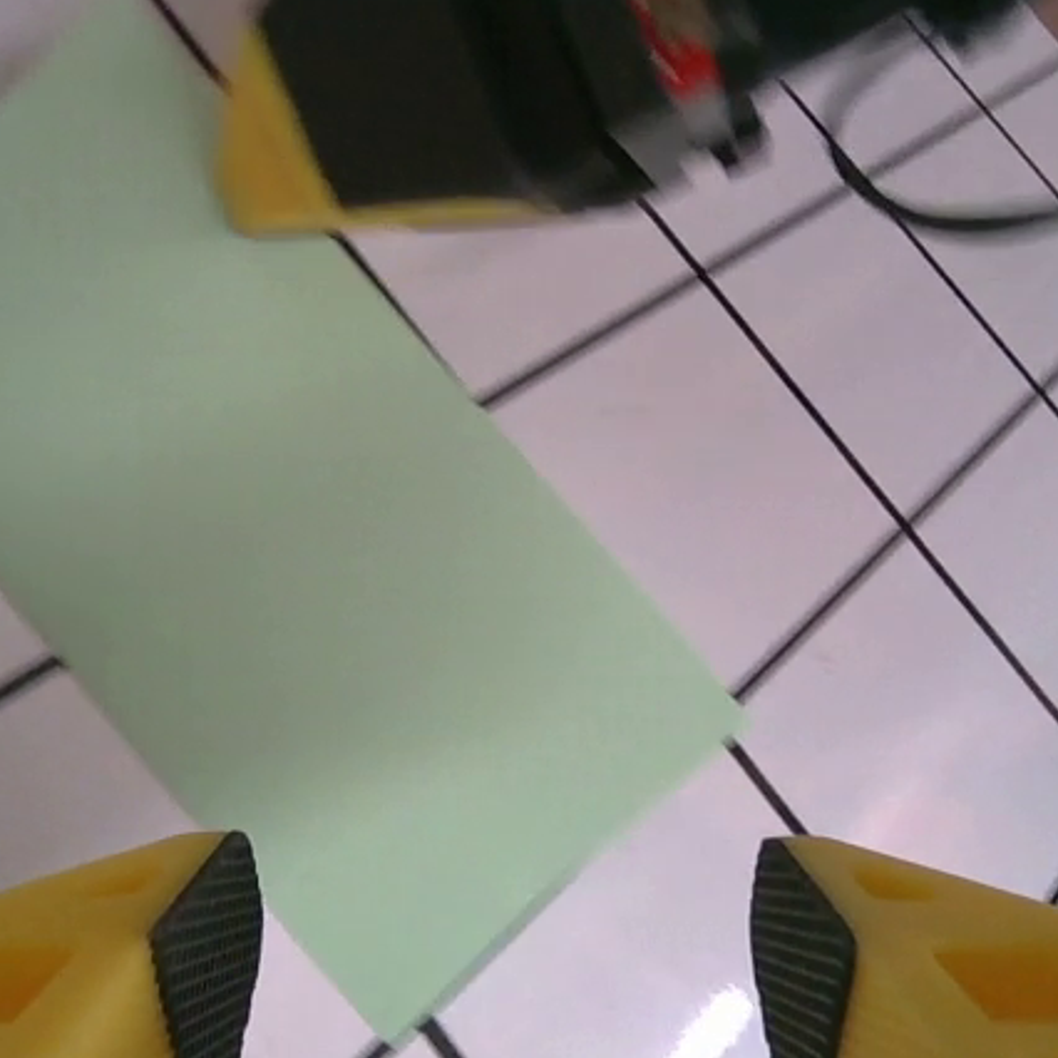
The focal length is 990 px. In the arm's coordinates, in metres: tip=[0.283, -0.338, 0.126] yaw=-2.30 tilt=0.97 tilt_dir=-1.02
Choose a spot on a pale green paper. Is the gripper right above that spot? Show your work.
Pale green paper: at (284, 552)
Spot straight below the gripper: (270, 937)
Gap right in the picture ≈ -0.005 m
Gap up in the picture ≈ 0.081 m
Picture right, in the arm's axes = (cos(yaw), sin(yaw)) = (cos(-2.30), sin(-2.30)) = (-0.666, -0.746)
Picture up, in the arm's axes = (-sin(yaw), cos(yaw)) = (0.746, -0.666)
Move = gap right * picture right + gap up * picture up = -0.005 * (-0.666, -0.746) + 0.081 * (0.746, -0.666) = (0.064, -0.050) m
Goal = tip + move = (0.283, -0.338) + (0.064, -0.050) = (0.347, -0.388) m
Length of the move = sqrt(0.064^2 + (-0.050)^2) = 0.081 m
Lined up (within 0.02 m)? 0.081 >= 0.02, so no
